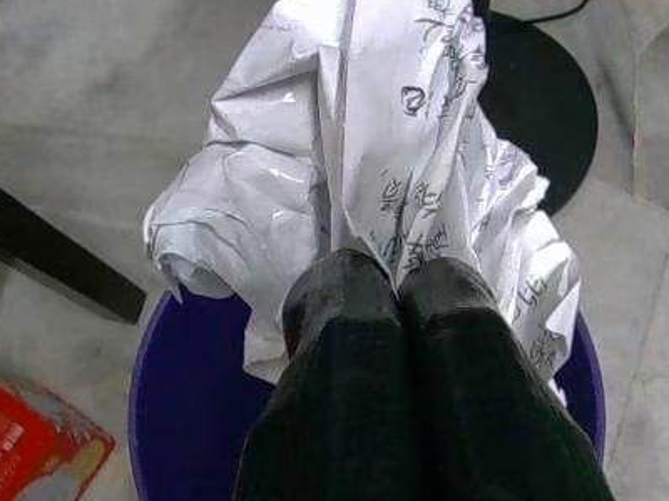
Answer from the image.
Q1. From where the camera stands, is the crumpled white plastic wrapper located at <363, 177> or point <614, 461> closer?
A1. the crumpled white plastic wrapper located at <363, 177>

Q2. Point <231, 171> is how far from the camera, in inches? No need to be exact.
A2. 5 in

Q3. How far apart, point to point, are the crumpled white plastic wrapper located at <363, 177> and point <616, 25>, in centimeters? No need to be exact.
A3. 75 cm

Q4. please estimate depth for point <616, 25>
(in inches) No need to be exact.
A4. 30 in

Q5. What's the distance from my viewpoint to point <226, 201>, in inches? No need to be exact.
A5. 5 in

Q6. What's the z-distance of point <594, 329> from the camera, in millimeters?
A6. 662 mm

